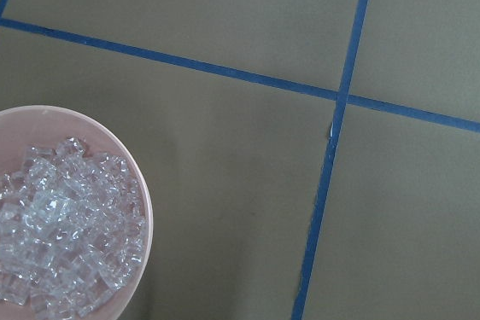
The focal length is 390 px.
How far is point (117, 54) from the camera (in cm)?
44.0
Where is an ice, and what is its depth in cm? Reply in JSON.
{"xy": [61, 247], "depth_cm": 35.6}
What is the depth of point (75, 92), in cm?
43.3
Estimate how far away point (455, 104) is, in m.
0.409
